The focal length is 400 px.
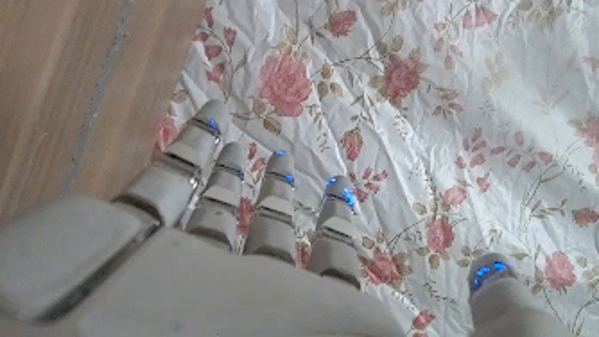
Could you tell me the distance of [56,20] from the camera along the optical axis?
222mm

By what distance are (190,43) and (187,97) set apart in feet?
0.228

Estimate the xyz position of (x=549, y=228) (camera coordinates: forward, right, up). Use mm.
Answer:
(659, 420, -93)

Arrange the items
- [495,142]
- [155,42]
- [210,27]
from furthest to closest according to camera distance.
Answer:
[495,142]
[210,27]
[155,42]

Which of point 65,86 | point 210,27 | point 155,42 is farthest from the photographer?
point 210,27

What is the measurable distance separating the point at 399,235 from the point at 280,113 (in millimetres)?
254

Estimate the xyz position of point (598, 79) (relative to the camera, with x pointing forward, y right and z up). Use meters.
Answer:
(0.616, 0.472, 0.130)

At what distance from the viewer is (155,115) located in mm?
501

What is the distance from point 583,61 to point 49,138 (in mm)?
711

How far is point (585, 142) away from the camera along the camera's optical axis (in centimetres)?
64.1

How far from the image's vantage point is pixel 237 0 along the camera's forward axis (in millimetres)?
563

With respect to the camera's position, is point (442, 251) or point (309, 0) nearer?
point (309, 0)

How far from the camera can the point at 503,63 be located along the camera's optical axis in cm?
60.6

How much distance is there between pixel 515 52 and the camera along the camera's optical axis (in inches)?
23.85

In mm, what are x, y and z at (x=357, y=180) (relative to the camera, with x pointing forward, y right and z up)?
(609, 89, -16)

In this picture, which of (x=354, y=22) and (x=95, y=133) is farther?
(x=354, y=22)

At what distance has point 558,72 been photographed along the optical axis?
614 mm

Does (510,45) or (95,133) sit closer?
(95,133)

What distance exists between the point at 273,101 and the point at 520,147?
39.9cm

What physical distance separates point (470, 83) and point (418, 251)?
25.5cm

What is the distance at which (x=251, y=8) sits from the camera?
56.7 cm

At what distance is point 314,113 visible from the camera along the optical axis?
0.594m

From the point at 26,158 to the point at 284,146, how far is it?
0.377m
